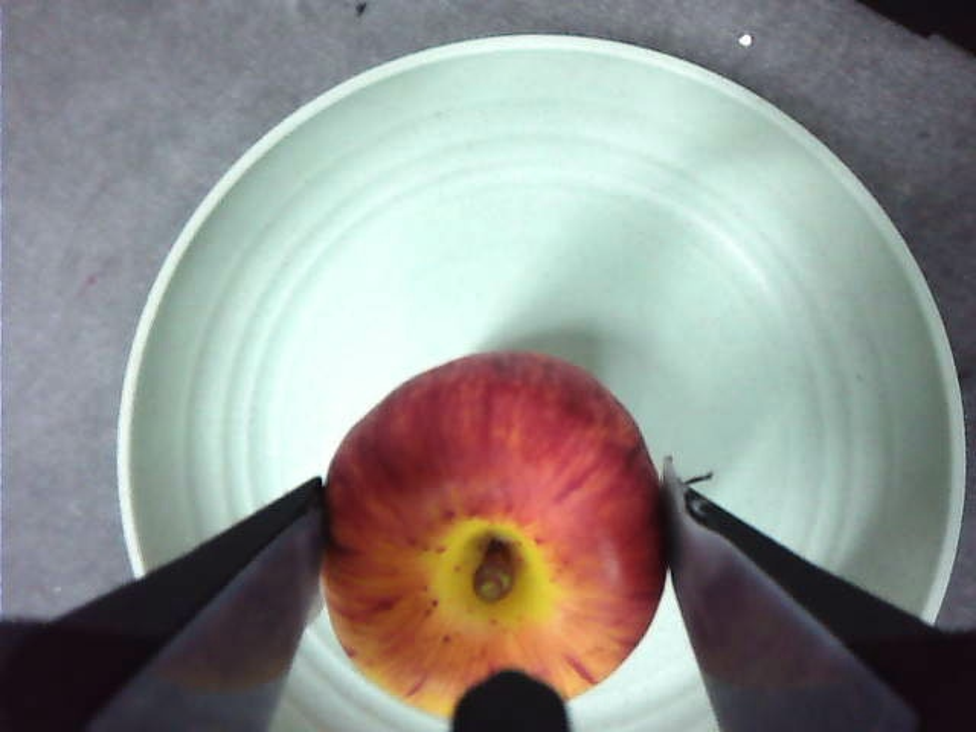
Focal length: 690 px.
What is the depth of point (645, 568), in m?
0.117
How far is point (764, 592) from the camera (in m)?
0.093
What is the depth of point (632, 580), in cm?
11.5
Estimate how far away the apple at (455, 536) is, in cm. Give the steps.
True span ≈ 5.8 cm
Opposite edges: (328, 555), (657, 507)
Apparent span = √((657 - 328)² + (555 - 507)²) = 332 px
Distance from the camera = focal length · true span / apparent span = 690 · 5.8 / 332 = 12.1 cm
